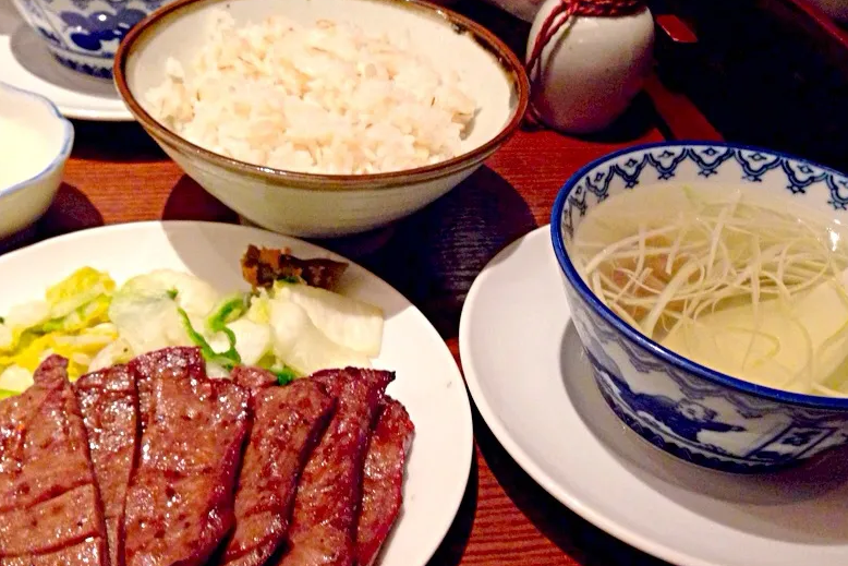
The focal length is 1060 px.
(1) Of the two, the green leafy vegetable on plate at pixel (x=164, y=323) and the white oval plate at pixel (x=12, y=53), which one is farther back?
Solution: white oval plate
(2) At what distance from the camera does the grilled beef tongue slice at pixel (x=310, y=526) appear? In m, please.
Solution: 0.302
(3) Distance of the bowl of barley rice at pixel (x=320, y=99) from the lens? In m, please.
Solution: 0.408
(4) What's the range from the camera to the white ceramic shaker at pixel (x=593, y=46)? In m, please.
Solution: 0.466
